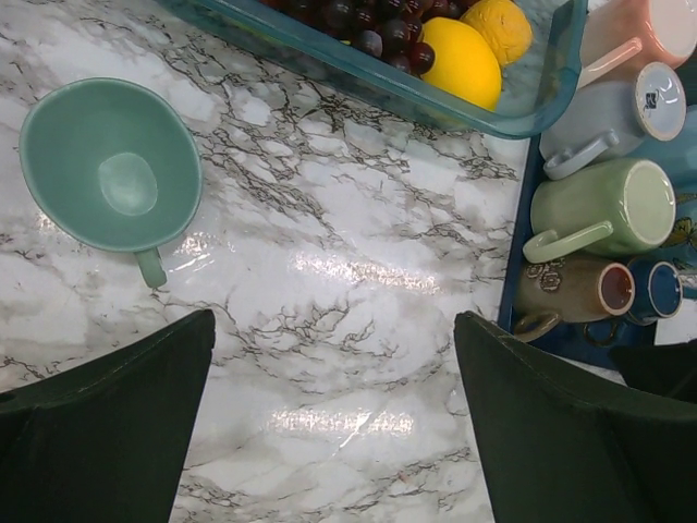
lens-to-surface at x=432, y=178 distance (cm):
37.9
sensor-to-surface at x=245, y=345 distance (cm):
31.3
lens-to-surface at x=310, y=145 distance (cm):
33.6
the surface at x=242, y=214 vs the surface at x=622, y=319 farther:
surface at x=622, y=319
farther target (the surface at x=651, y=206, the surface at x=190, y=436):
surface at x=651, y=206
